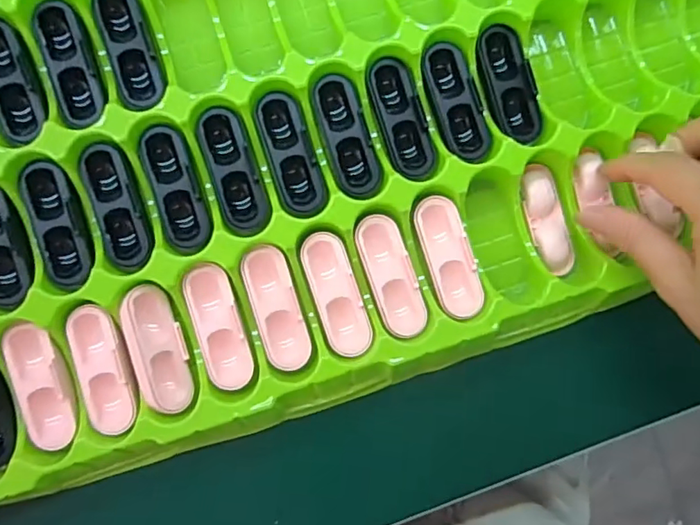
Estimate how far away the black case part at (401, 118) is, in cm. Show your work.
Edge pixels: (380, 59), (421, 180)
True span ≈ 6.8 cm
Span in the image = √((421 − 380)² + (180 − 59)²) = 128 px
Focal length ≈ 530 px
Depth = focal length × true span ÷ span in the image = 530 × 6.8 ÷ 128 = 28.2 cm
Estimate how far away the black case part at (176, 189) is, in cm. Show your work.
Edge pixels: (155, 127), (196, 253)
True span ≈ 6.9 cm
Span in the image = √((196 − 155)² + (253 − 127)²) = 133 px
Depth = focal length × true span ÷ span in the image = 530 × 6.9 ÷ 133 = 27.5 cm
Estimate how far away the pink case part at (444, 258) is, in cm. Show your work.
Edge pixels: (429, 196), (469, 319)
True span ≈ 6.9 cm
Span in the image = √((469 − 429)² + (319 − 196)²) = 129 px
Depth = focal length × true span ÷ span in the image = 530 × 6.9 ÷ 129 = 28.3 cm
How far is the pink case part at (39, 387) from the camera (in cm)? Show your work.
Edge pixels: (21, 323), (60, 451)
True span ≈ 6.7 cm
Span in the image = √((60 − 21)² + (451 − 323)²) = 134 px
Depth = focal length × true span ÷ span in the image = 530 × 6.7 ÷ 134 = 26.5 cm
